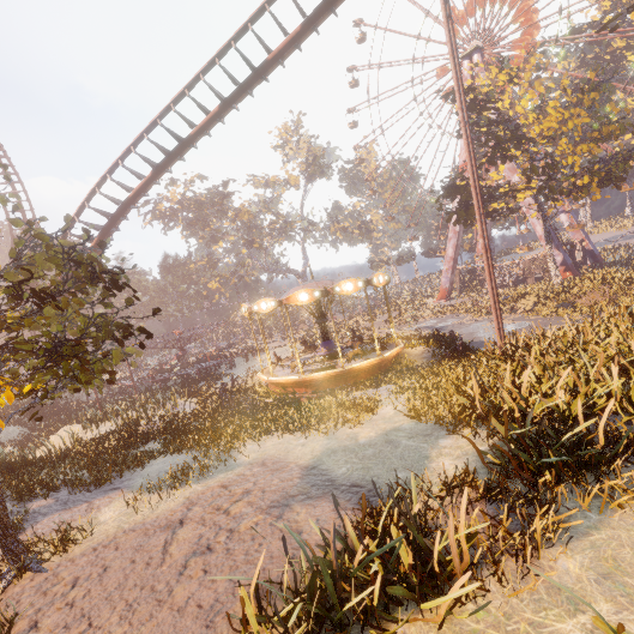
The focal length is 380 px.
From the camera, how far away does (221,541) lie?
20.3 feet

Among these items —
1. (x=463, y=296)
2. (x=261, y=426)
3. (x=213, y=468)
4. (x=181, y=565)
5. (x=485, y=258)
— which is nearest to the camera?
(x=181, y=565)

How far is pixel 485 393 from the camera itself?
31.3 ft

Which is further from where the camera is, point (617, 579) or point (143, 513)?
point (143, 513)

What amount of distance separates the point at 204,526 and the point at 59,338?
4.13 metres

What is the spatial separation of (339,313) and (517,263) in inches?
1072

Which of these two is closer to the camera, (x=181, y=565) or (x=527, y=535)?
(x=527, y=535)

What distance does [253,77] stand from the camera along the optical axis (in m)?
16.2

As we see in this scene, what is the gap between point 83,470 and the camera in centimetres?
1137

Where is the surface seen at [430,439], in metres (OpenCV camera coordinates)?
(2.49, 2.70, 8.24)

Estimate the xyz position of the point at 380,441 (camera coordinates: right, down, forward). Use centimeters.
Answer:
(146, 290, 869)

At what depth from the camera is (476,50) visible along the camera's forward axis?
4433 centimetres

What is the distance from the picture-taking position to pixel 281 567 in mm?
5244

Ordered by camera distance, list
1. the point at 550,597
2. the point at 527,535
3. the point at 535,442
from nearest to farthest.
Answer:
1. the point at 550,597
2. the point at 527,535
3. the point at 535,442

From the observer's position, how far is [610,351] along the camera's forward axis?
33.7ft

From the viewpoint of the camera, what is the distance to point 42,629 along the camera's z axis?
499 cm

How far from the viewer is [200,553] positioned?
598cm

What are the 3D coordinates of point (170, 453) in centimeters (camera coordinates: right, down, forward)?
(-430, 405, 1104)

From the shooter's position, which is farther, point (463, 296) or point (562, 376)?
point (463, 296)

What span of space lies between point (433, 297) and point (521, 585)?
177 ft

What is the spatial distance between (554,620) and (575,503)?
6.79 feet

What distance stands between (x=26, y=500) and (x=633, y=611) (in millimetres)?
12417

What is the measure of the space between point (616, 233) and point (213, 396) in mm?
77804
